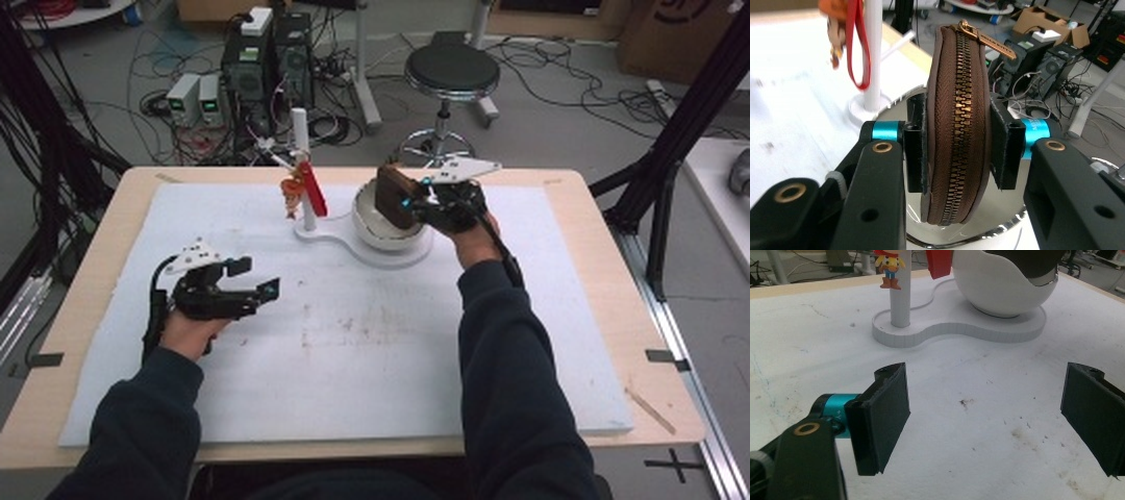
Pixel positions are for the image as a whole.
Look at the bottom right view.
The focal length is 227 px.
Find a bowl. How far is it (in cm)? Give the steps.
Position in the image: (1004, 285)
Edge pixels: (956, 283), (1055, 283)
Size in the image = 1055 - 956 = 99 px
True size ~ 11.6 cm
Depth = focal length * true size / size in the image = 227 * 11.6 / 99 = 26.6 cm
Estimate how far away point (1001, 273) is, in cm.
23.6
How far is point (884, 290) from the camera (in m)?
0.327
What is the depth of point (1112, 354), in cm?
31.0
